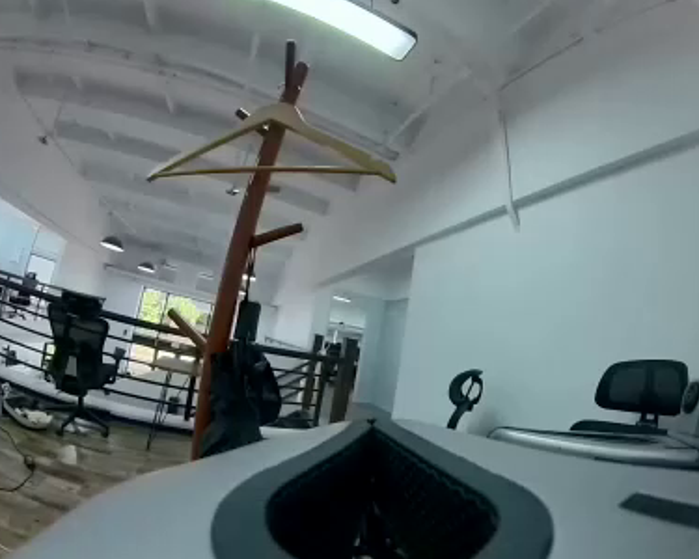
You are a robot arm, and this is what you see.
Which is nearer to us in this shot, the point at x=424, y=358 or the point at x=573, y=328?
The point at x=573, y=328.
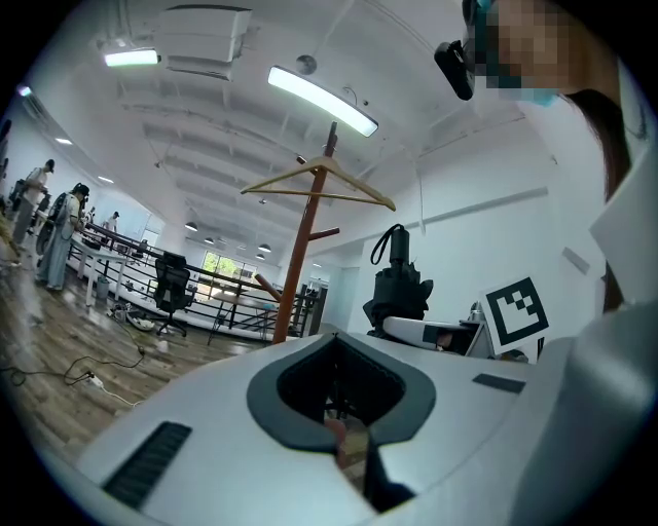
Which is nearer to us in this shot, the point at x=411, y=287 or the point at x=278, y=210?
The point at x=411, y=287.
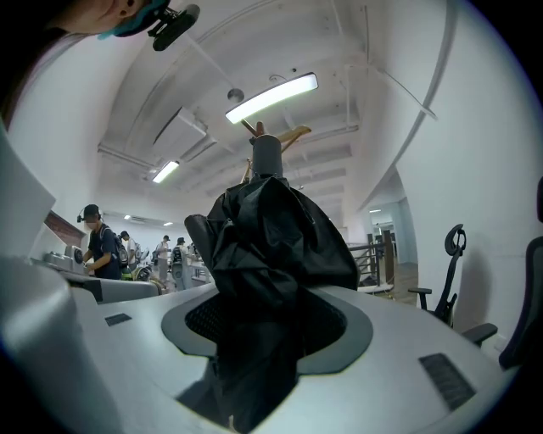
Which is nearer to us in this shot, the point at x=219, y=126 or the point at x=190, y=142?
The point at x=190, y=142.
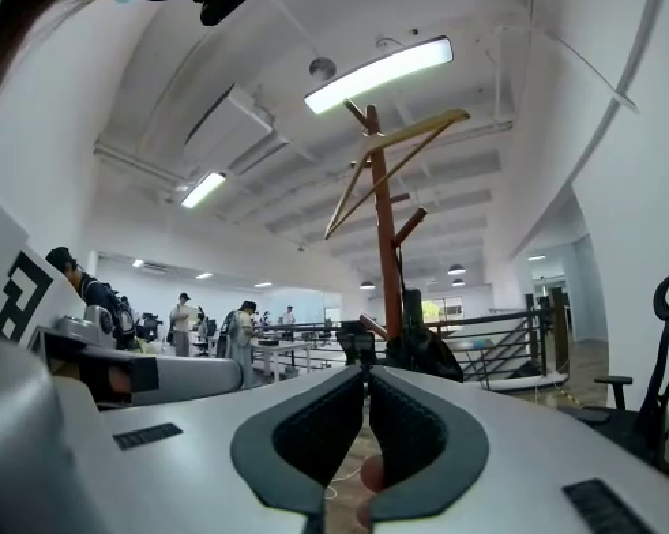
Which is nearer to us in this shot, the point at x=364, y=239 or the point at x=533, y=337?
The point at x=533, y=337.
